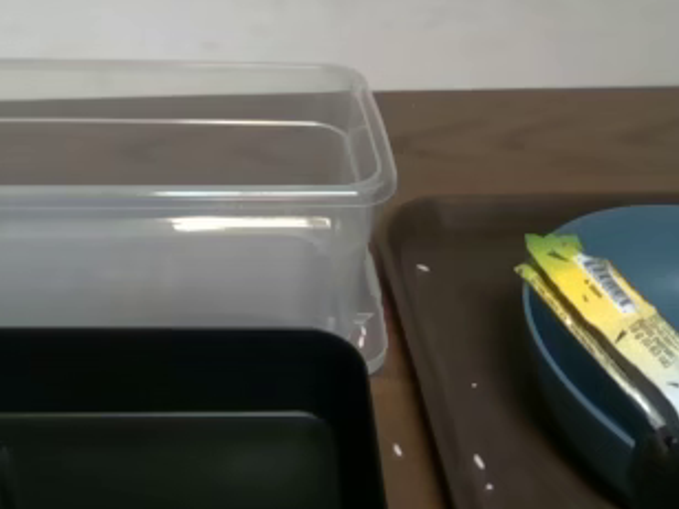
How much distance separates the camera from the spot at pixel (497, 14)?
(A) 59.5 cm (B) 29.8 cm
(A) 59.5 cm
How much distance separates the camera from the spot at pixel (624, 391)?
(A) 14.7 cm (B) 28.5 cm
(B) 28.5 cm
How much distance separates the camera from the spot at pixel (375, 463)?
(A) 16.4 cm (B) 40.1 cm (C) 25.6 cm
(C) 25.6 cm
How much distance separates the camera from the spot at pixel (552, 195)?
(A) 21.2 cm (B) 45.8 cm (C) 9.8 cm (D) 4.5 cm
(B) 45.8 cm
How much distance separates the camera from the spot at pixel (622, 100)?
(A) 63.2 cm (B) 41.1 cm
(A) 63.2 cm
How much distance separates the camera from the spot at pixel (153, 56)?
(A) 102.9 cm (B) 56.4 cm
(B) 56.4 cm
